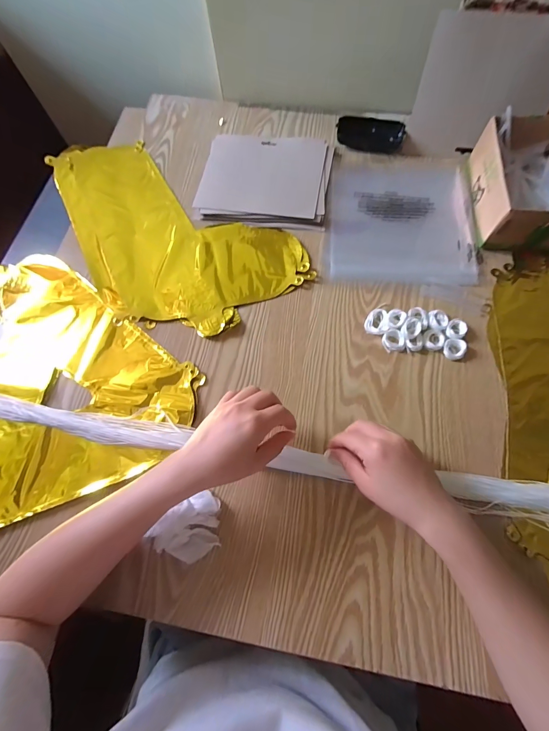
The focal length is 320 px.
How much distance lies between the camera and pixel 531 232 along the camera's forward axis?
0.43 metres

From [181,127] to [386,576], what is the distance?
2.528ft

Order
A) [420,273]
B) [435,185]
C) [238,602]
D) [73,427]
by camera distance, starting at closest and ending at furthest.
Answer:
[238,602] < [73,427] < [420,273] < [435,185]

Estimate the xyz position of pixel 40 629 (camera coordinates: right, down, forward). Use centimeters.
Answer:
(-20.9, 23.5, 28.6)

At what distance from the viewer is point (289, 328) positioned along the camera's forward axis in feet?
1.43

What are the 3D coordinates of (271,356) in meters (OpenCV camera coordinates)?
(-0.003, -0.012, 0.423)

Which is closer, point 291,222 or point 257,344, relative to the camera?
point 257,344

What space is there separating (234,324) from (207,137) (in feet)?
1.30

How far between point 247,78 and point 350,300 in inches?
18.97

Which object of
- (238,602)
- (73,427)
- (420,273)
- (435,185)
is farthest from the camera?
(435,185)

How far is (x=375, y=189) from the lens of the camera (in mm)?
526

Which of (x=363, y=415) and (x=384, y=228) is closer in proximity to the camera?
(x=363, y=415)

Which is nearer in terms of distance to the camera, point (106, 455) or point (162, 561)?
point (162, 561)

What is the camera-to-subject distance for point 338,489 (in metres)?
0.36

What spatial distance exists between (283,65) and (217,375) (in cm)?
58.0

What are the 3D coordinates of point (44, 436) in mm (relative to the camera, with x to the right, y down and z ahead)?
(-282, 87, 393)

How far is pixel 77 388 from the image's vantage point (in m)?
0.42

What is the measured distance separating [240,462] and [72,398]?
0.27 metres

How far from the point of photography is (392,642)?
1.010ft

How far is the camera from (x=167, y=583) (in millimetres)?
333

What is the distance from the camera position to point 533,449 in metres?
0.37

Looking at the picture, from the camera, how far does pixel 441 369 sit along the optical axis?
0.41 metres

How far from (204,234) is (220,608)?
1.607ft
